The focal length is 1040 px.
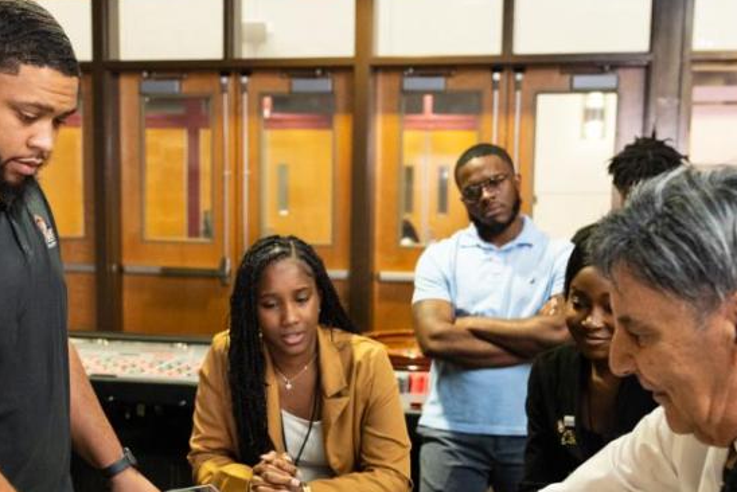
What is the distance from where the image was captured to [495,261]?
378 centimetres

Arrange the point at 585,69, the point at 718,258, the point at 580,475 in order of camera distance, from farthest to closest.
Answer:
the point at 585,69 → the point at 580,475 → the point at 718,258

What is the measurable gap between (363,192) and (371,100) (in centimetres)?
51

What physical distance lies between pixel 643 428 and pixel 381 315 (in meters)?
4.48

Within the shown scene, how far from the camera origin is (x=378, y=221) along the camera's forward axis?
19.7 feet

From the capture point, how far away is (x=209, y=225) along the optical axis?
20.5 ft

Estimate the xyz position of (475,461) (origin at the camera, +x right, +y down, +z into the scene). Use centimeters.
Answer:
(37, 74, 351)

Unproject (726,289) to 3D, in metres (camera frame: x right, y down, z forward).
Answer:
(0.40, 0.05, 1.16)

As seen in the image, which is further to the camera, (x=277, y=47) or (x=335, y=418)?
(x=277, y=47)

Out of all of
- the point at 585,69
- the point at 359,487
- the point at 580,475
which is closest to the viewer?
the point at 580,475

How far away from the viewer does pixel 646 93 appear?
5.62 m

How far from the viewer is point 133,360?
4.50m

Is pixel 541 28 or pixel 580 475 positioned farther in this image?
pixel 541 28

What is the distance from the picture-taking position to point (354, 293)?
5.97m

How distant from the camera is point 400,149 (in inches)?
234

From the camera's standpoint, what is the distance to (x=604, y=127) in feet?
18.9

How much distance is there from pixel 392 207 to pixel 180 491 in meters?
3.96

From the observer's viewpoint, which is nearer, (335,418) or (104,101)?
(335,418)

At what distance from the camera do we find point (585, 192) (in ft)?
19.0

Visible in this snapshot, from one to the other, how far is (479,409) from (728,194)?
238cm

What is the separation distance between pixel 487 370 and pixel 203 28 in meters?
3.45

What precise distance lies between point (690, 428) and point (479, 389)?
7.34 ft

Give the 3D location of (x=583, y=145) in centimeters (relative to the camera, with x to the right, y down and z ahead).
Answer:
(117, -54, 578)
